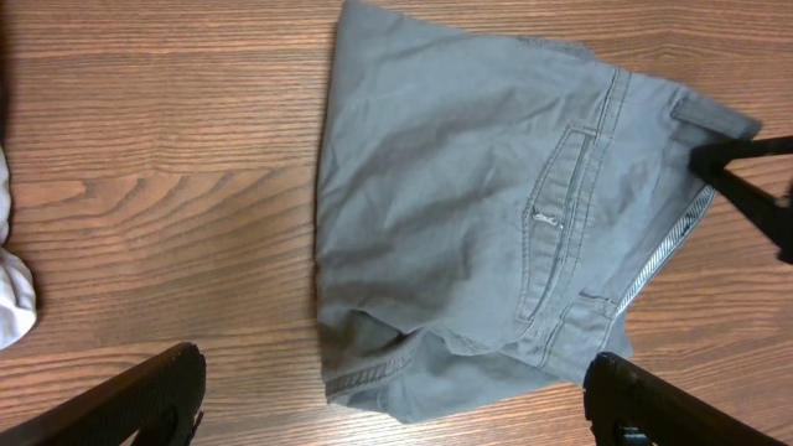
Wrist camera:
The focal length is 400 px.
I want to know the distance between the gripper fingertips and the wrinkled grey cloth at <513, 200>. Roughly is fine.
Roughly 8 in.
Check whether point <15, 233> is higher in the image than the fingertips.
Yes.
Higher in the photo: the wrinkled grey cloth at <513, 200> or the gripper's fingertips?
The wrinkled grey cloth at <513, 200>.
